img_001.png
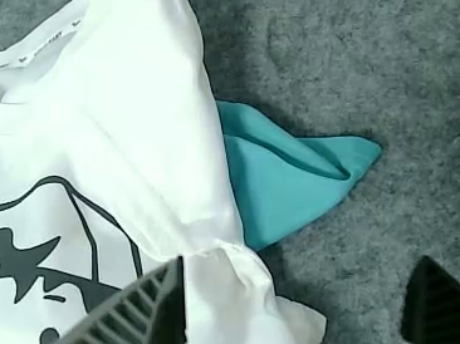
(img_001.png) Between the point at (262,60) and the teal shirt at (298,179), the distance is 3 inches.
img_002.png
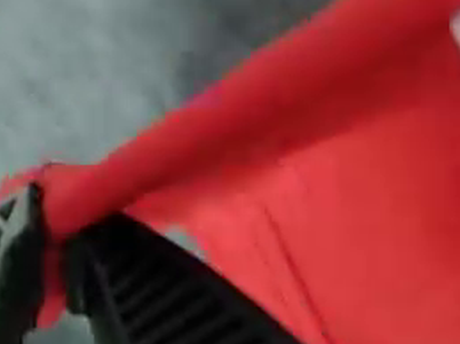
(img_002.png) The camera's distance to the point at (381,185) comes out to 8 inches.
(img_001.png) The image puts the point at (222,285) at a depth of 10 inches.
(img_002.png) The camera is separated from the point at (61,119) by 10 inches.
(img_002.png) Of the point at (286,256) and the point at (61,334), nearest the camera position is the point at (286,256).
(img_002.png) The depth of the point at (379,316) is 8 inches.
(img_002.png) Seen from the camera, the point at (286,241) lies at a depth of 8 inches.
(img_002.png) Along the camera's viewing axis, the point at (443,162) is 8 inches out.
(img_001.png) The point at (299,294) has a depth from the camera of 11 inches.
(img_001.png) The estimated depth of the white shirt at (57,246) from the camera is 10 inches.
